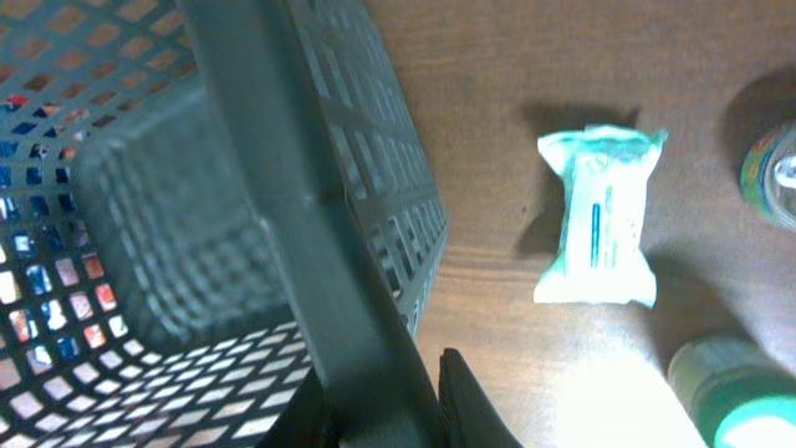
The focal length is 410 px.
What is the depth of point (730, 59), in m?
0.264
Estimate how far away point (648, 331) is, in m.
0.305
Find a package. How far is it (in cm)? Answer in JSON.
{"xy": [601, 157], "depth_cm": 26.4}
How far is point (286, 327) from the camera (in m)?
0.353
